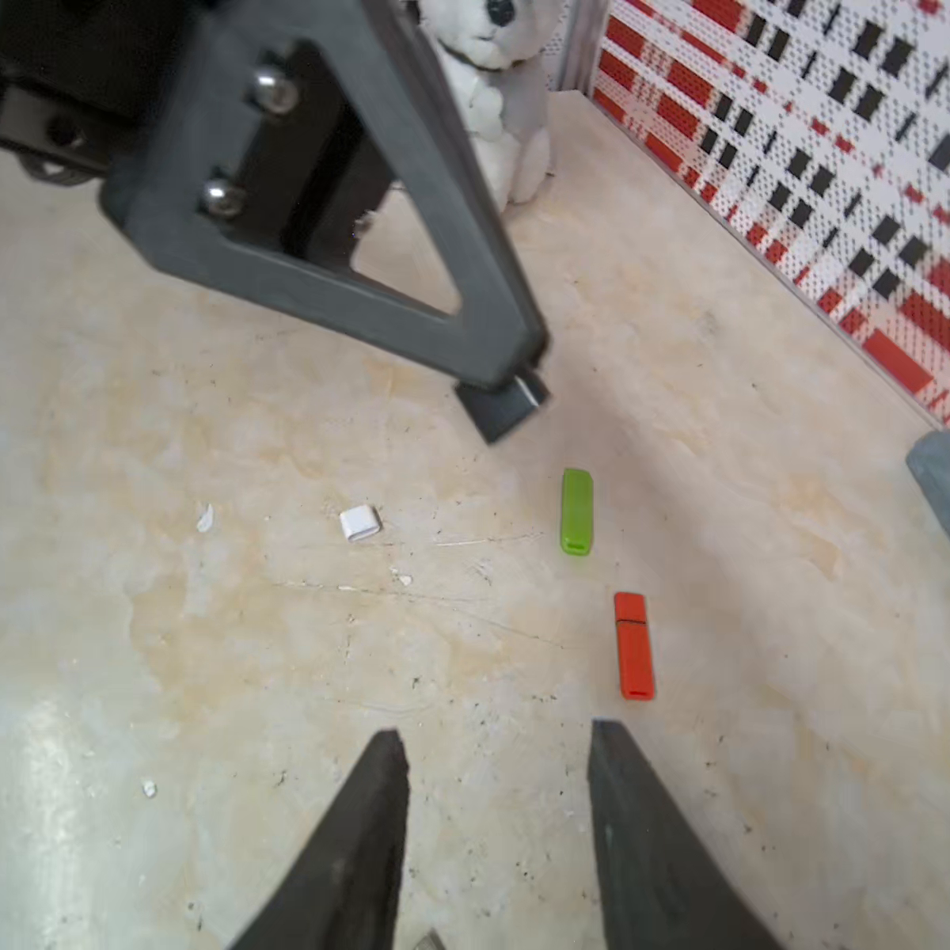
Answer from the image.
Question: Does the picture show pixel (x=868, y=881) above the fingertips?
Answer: no

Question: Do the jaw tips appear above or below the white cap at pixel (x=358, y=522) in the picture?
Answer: below

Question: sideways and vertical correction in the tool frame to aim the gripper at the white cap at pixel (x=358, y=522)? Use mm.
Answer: left by 81 mm; down by 79 mm

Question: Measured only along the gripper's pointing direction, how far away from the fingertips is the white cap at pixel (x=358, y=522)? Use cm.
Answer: about 20.4 cm

